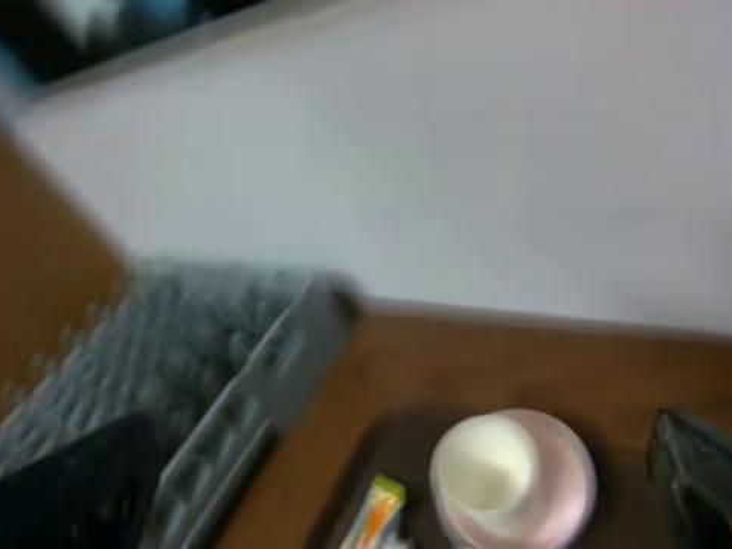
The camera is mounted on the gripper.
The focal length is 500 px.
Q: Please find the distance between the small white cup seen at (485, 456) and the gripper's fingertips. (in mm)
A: ~313 millimetres
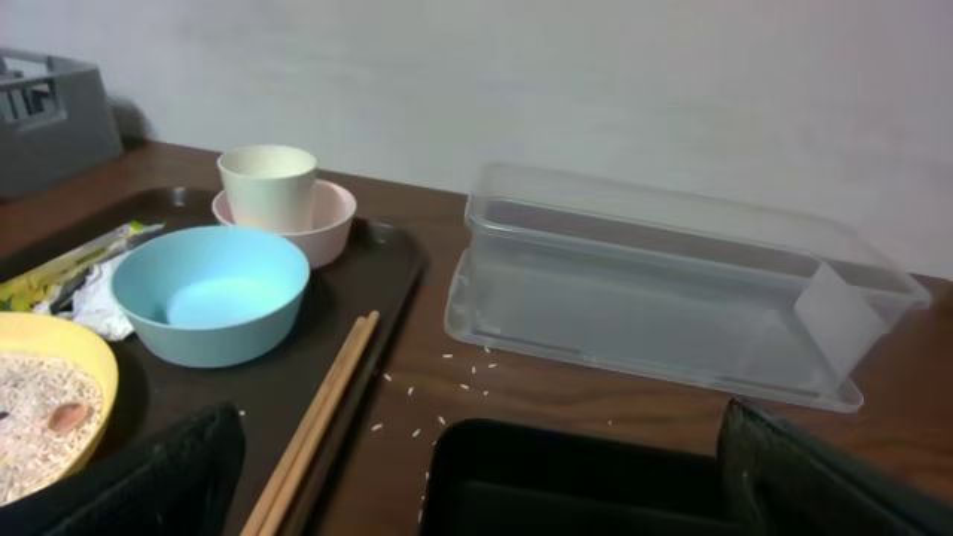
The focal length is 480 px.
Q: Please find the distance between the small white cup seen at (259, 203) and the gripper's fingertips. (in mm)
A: ~334 millimetres
